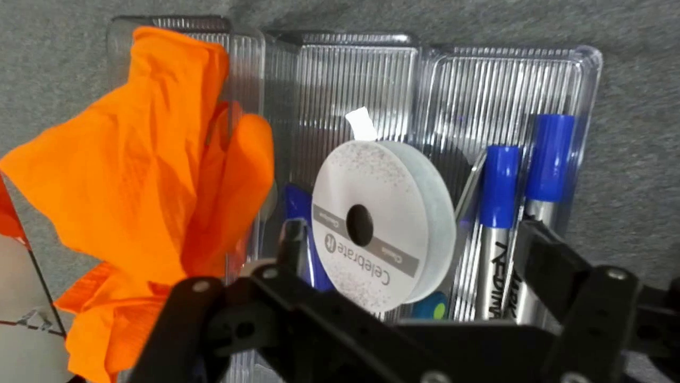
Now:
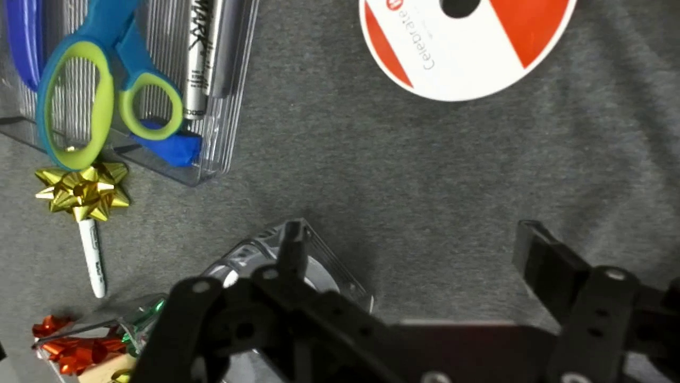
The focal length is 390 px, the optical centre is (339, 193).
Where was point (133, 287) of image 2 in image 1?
out of view
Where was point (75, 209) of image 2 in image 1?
out of view
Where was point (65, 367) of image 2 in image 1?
out of view
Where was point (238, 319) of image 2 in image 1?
on the gripper
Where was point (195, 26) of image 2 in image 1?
hidden
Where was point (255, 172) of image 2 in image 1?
out of view
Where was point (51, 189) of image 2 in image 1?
out of view
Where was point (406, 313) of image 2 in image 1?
out of view
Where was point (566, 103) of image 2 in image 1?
out of view
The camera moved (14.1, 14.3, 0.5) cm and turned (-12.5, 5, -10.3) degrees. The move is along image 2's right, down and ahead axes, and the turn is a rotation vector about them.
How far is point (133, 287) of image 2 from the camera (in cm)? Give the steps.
In image 1: out of view, so can't triangulate
Depth ≈ 37.4 cm
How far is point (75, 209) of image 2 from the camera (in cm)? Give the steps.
In image 1: out of view, so can't triangulate
Depth ≈ 33.2 cm
